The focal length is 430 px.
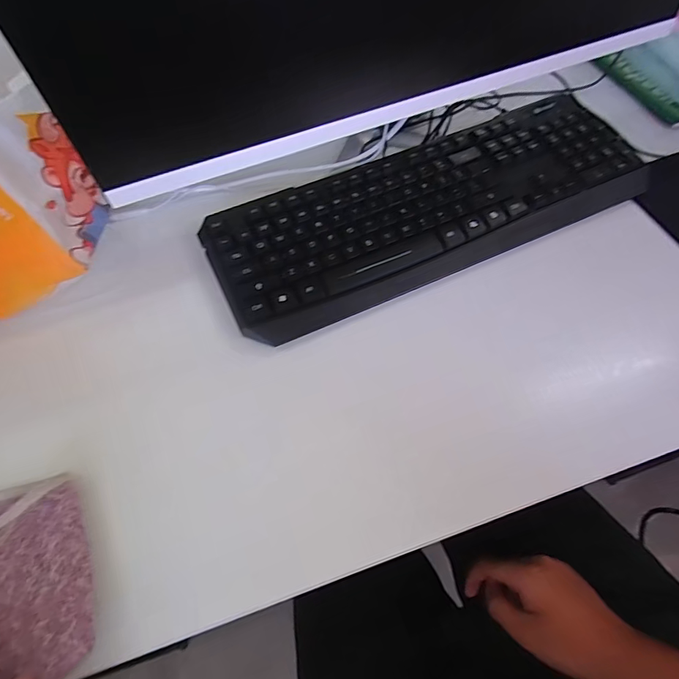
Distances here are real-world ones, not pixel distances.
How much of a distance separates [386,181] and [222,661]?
3.305 feet

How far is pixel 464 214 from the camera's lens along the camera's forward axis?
15.81 inches

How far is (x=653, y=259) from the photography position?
42.6 centimetres

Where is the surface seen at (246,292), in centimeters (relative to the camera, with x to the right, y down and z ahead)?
(-7.9, -4.0, 36.5)

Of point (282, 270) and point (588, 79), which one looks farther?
point (588, 79)

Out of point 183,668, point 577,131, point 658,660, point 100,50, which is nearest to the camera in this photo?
point 658,660

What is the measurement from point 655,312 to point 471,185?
0.772 ft

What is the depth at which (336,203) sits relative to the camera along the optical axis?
1.339 feet

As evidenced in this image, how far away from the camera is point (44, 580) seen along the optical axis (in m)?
0.265

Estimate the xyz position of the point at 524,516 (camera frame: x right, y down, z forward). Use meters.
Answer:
(0.191, 0.183, 0.441)

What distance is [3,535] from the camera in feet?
0.923

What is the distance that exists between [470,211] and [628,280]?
0.661 ft

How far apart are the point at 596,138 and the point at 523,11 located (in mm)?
210

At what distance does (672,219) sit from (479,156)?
0.642 feet

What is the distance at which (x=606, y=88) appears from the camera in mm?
550

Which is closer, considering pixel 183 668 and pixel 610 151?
pixel 610 151

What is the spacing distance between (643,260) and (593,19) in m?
0.269

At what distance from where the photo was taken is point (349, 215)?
40.1 cm

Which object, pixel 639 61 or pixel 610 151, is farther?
pixel 639 61

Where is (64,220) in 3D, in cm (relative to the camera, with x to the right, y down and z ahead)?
(-23.8, -10.3, 36.9)

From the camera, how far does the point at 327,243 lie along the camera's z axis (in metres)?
0.387

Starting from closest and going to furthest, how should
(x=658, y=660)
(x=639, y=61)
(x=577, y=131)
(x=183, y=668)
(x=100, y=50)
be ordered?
1. (x=658, y=660)
2. (x=100, y=50)
3. (x=577, y=131)
4. (x=639, y=61)
5. (x=183, y=668)

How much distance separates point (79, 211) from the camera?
0.383 metres
